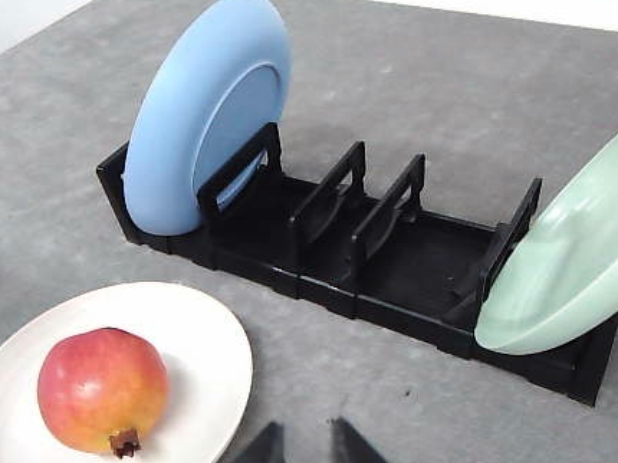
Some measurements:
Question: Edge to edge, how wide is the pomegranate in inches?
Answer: 3.1

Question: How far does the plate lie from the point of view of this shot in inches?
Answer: 18.4

